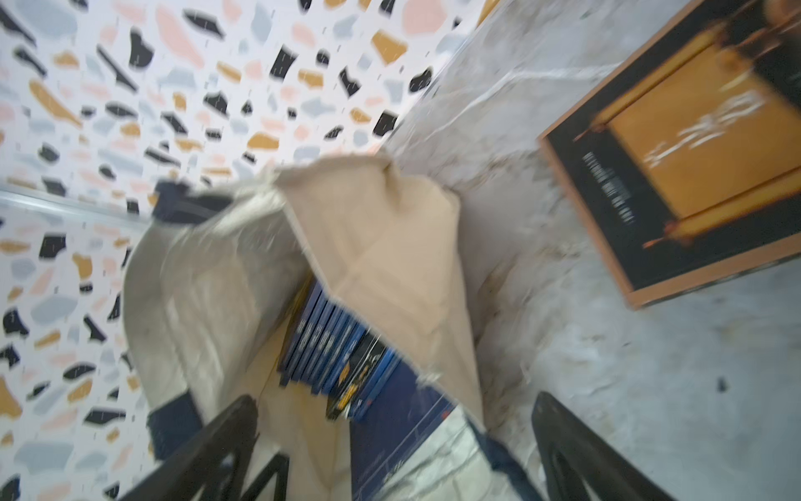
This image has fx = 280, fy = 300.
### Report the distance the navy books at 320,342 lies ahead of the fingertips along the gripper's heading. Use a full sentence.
In the gripper's forward direction, the gap from the tips to the navy books at 320,342 measures 18.3 cm.

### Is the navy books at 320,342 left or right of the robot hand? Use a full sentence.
From the hand's current position, the navy books at 320,342 is to the left.

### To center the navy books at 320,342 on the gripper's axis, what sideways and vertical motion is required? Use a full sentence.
It's 8.9 cm to the left and 14.8 cm down in the gripper's frame.

